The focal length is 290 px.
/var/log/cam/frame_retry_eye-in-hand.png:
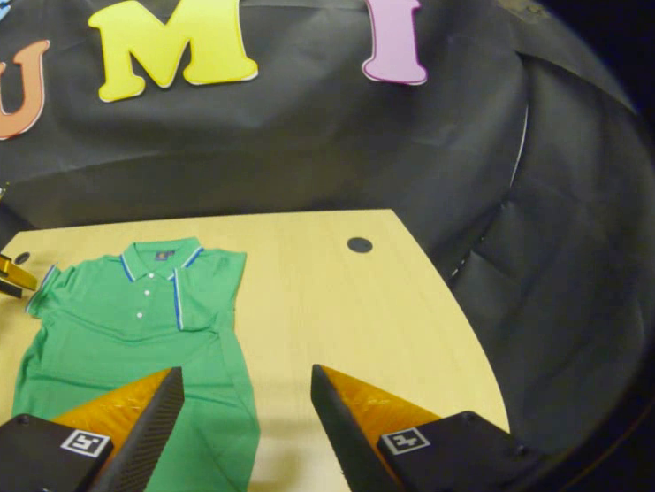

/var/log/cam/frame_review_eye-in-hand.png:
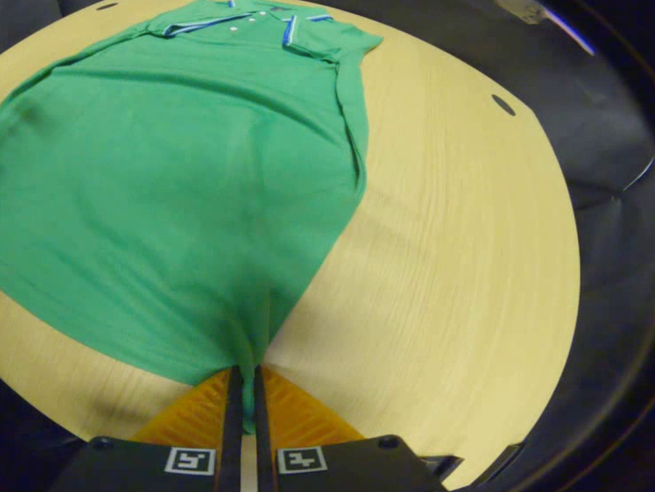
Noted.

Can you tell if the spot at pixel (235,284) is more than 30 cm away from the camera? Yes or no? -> No.
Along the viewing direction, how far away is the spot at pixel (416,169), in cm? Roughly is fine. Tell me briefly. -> Roughly 21 cm.
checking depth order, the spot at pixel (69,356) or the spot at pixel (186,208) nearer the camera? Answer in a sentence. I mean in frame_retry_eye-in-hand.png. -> It looks like the spot at pixel (69,356) is nearer.
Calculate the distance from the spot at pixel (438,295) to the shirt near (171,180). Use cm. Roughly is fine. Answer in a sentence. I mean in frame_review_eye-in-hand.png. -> My estimate is 19 cm.
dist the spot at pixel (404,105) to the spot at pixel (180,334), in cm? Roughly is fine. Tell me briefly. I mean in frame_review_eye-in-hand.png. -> Best guess: 29 cm.
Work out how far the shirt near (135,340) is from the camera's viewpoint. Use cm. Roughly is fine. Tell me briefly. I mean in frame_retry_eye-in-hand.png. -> 33 cm from the camera.
